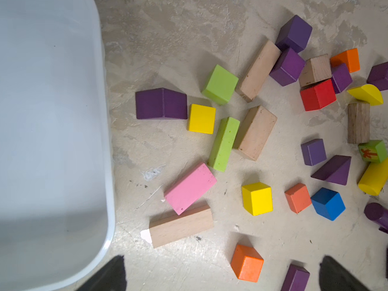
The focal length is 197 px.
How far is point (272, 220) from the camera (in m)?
0.29
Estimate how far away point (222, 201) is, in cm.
26.1
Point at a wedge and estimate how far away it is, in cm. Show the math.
Pixel: (161, 104)
Edges: (136, 103), (187, 103)
Apparent span = 187 - 136 = 51 px
True span ≈ 5.5 cm
Distance = focal length × true span / apparent span = 197 × 5.5 / 51 = 21.2 cm
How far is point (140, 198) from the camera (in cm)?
23.0
